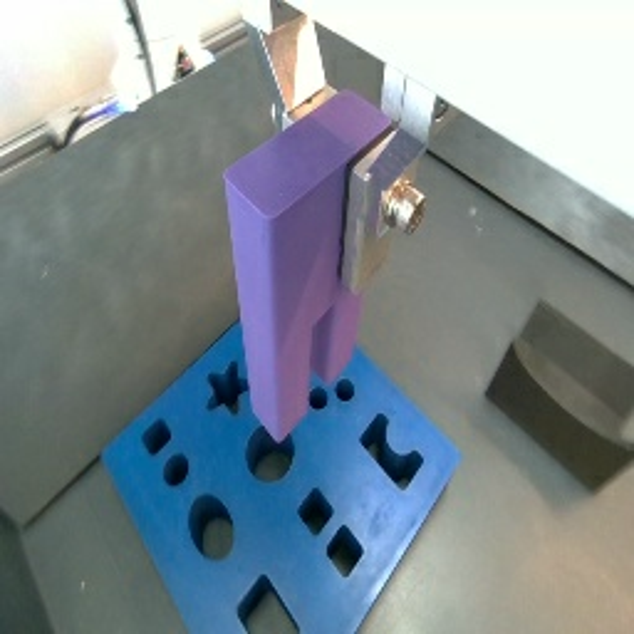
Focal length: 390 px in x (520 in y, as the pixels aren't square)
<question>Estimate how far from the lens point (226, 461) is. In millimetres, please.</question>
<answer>342 mm</answer>
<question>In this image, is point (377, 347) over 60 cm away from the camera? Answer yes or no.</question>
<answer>no</answer>
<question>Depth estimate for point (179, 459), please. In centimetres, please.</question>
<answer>35.0 cm</answer>
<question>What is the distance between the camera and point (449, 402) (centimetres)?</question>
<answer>42.1 cm</answer>
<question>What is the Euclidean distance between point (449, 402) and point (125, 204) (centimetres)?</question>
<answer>40.4 cm</answer>
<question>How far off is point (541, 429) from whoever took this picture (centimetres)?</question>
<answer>38.5 cm</answer>
